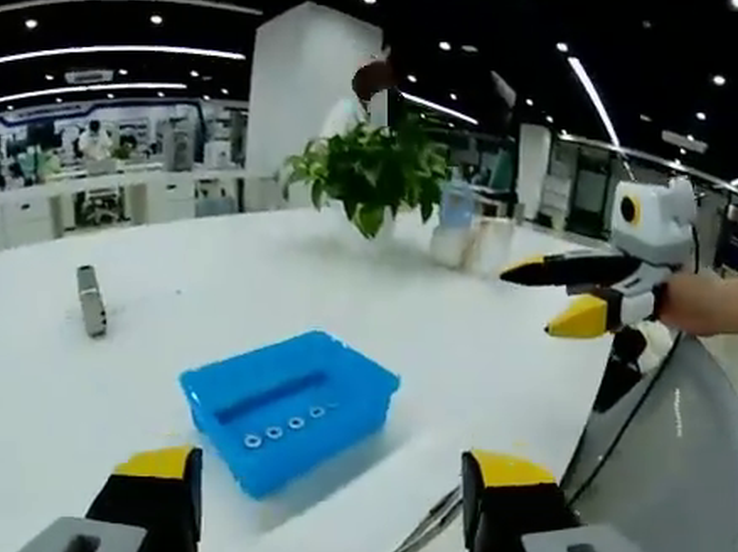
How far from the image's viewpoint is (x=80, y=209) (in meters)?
3.327

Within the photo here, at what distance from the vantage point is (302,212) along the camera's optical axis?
1.285m

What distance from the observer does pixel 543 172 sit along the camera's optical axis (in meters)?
5.232

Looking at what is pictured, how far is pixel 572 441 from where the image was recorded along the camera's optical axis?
0.309 m

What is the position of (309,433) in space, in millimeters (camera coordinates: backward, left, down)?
(-232, 41, 112)

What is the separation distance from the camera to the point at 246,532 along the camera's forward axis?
189 mm

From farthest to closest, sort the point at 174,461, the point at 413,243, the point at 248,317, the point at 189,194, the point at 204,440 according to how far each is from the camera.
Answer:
1. the point at 189,194
2. the point at 413,243
3. the point at 248,317
4. the point at 204,440
5. the point at 174,461

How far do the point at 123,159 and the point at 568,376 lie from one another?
5177mm

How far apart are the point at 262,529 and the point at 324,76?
3.143m

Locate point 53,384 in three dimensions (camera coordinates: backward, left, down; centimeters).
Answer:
(-26.1, 34.5, 12.1)

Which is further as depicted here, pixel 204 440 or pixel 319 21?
pixel 319 21

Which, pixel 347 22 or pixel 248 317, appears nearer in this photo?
pixel 248 317

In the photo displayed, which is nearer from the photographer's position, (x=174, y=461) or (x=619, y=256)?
(x=174, y=461)

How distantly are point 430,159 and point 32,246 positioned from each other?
1.073 meters

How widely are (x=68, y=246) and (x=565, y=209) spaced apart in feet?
20.435

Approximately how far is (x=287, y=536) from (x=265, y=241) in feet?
2.464

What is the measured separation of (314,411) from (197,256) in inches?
20.74

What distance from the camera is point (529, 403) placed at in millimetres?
374

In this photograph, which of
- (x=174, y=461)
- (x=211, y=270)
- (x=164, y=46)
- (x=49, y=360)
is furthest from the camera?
(x=164, y=46)

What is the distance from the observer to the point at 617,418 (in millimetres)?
286

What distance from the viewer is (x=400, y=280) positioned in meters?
0.713

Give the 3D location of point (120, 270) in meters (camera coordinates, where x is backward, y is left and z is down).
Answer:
(-0.580, 0.491, -0.013)

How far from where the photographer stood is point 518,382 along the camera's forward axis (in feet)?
1.356
